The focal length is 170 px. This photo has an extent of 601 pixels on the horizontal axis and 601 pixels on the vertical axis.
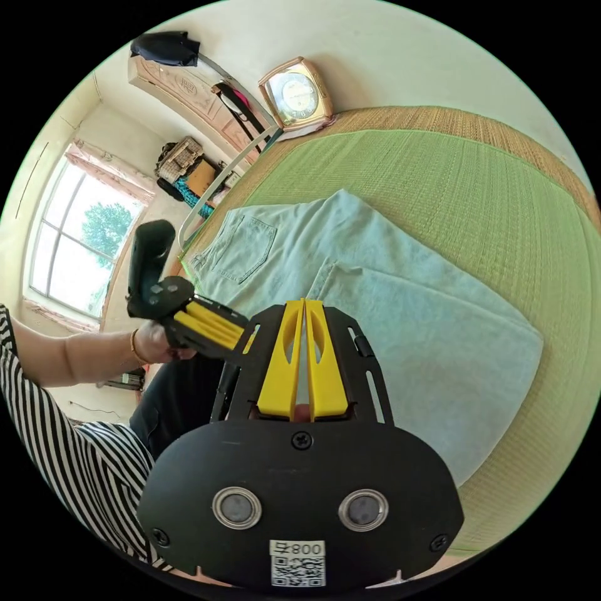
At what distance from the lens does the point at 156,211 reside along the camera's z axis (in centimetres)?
163.8

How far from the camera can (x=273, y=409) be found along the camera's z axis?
0.058 metres

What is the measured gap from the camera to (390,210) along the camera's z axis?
237 mm

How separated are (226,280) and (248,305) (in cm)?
11.8

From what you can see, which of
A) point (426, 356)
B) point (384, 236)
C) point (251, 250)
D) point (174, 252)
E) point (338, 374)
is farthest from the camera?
point (174, 252)

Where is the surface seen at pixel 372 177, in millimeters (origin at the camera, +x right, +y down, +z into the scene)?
(139, -254, 276)

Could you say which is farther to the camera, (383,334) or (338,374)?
(383,334)

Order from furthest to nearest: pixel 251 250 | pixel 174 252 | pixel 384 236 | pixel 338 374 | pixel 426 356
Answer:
1. pixel 174 252
2. pixel 251 250
3. pixel 384 236
4. pixel 426 356
5. pixel 338 374

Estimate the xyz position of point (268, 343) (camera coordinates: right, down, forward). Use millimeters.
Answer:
(-16, 18, 84)

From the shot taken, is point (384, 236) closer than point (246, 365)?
No

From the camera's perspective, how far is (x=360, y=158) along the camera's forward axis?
31.1 centimetres

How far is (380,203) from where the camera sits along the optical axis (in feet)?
0.824

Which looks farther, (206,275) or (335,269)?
(206,275)

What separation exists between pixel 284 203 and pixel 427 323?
0.409m

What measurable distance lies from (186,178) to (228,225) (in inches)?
68.31

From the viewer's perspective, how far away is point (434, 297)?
0.518 feet

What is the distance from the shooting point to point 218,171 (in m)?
1.509

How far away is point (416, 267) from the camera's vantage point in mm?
179

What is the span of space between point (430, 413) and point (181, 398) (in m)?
0.406

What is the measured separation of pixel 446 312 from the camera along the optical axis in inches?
5.76

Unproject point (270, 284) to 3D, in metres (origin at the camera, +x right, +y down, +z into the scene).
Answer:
(-0.055, -0.037, 0.297)

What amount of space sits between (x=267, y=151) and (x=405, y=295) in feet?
3.005

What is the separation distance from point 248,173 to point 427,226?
783 mm
